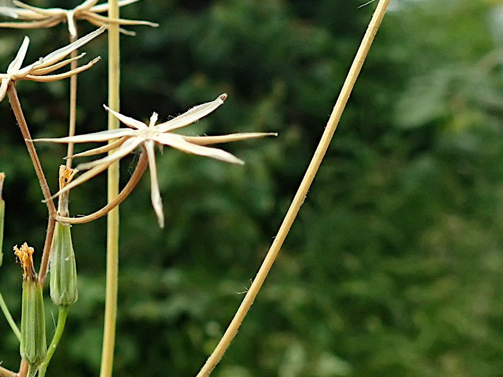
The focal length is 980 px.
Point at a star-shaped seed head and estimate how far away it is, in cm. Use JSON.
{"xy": [148, 144], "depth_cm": 8.7}
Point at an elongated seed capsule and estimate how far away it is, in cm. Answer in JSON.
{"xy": [62, 250], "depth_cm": 9.8}
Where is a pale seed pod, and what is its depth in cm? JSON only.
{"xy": [30, 310], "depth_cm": 9.5}
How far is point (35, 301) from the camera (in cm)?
9.6
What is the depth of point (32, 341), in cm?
9.6
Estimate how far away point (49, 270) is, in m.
0.100
